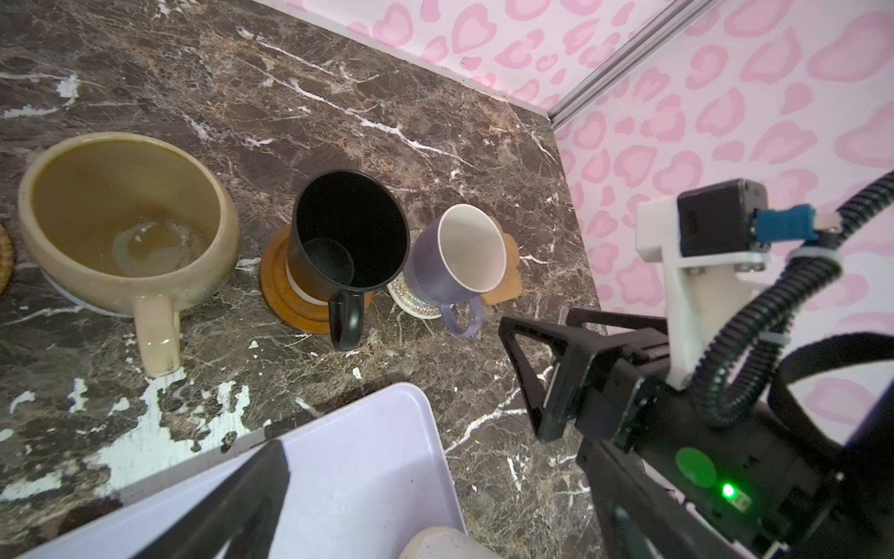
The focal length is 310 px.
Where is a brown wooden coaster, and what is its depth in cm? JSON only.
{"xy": [305, 315], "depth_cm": 29.1}
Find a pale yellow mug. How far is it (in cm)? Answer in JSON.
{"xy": [128, 220], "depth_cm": 22.9}
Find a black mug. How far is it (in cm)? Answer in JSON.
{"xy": [349, 239], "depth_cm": 31.0}
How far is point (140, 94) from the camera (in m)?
0.274
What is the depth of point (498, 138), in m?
0.543
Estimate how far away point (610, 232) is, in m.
0.639
